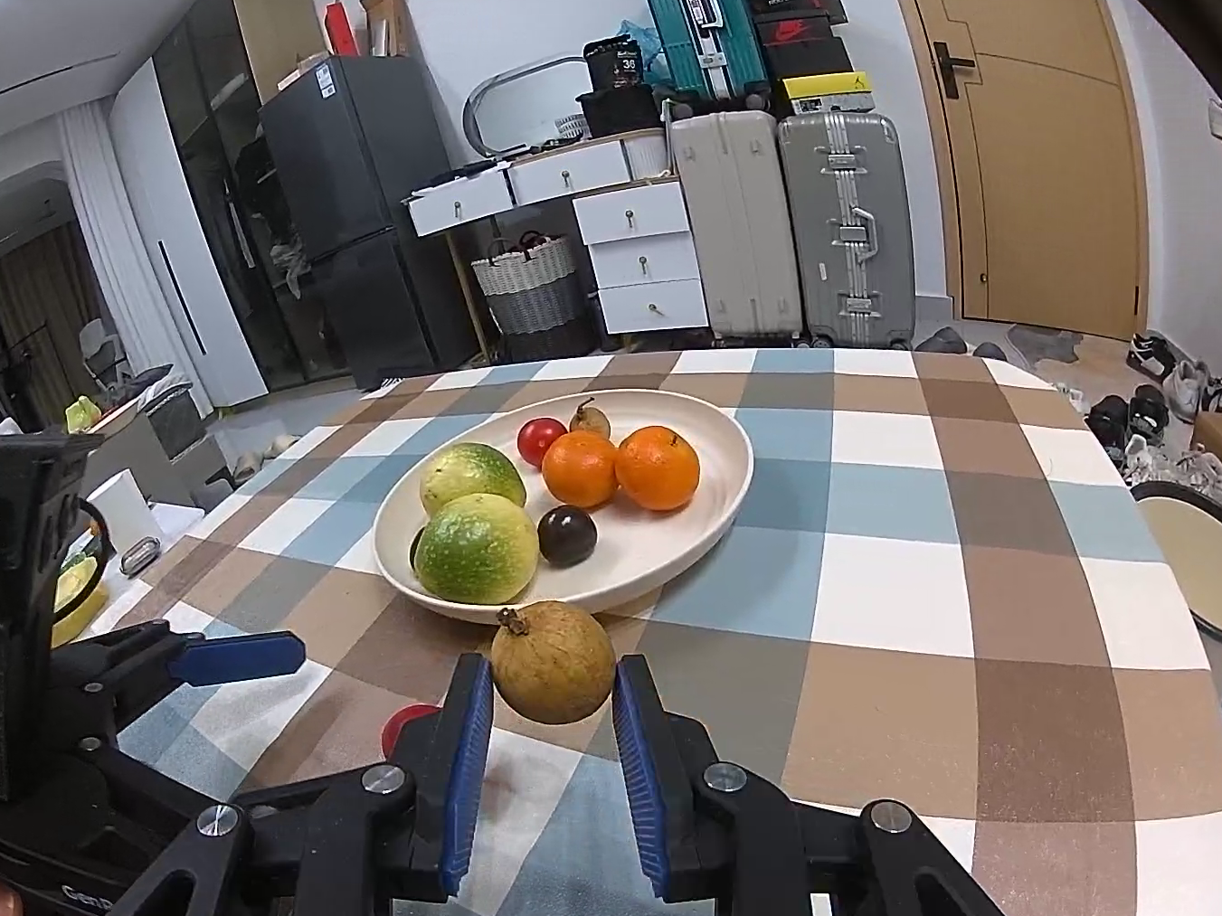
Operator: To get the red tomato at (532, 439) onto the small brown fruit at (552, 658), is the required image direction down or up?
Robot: down
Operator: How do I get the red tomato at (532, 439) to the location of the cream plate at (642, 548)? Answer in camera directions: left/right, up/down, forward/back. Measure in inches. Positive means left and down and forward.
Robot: -2.1, 2.5, -2.8
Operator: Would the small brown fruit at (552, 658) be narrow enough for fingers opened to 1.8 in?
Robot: Yep
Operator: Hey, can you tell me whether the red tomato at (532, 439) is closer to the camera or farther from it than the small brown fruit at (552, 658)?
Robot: farther
